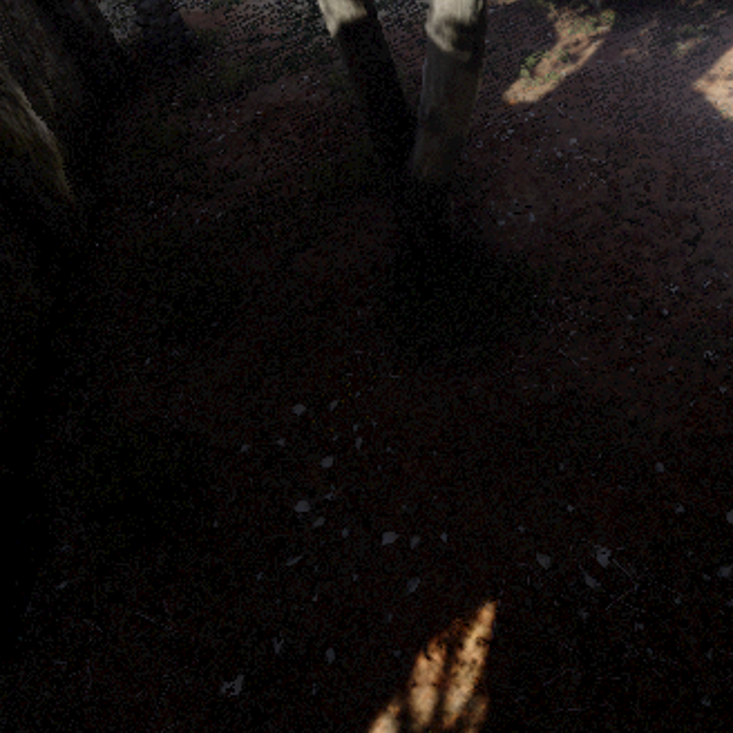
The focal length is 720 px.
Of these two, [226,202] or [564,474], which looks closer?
[564,474]

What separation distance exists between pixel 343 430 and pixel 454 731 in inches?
94.3

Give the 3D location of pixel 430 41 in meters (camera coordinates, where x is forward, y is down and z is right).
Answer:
(4.49, -2.15, 0.43)

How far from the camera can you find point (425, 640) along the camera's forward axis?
5.28 meters

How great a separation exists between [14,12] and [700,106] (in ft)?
31.1

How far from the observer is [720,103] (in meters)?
7.78

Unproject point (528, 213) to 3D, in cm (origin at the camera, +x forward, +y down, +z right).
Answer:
(753, -163, 170)

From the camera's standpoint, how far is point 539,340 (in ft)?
21.4

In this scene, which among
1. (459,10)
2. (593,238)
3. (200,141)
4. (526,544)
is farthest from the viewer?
(200,141)

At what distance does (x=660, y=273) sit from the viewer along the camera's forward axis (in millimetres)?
6606

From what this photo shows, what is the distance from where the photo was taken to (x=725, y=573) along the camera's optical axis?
5.04 m

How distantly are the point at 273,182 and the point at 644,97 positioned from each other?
15.1 feet

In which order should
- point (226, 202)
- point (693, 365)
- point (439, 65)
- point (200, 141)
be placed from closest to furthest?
point (439, 65) < point (693, 365) < point (226, 202) < point (200, 141)

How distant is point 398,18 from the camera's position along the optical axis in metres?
11.2

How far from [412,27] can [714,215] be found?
6209mm

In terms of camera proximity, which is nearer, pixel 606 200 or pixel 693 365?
pixel 693 365

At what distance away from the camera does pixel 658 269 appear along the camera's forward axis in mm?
6645

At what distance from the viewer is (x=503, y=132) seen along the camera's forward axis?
335 inches

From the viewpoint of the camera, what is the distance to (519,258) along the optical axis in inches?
283

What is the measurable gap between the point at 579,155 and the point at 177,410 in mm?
5124

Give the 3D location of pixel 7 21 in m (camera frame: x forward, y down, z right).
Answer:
(9.37, -5.02, -5.25)

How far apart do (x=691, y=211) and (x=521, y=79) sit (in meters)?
3.33

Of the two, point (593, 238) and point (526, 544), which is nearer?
point (526, 544)
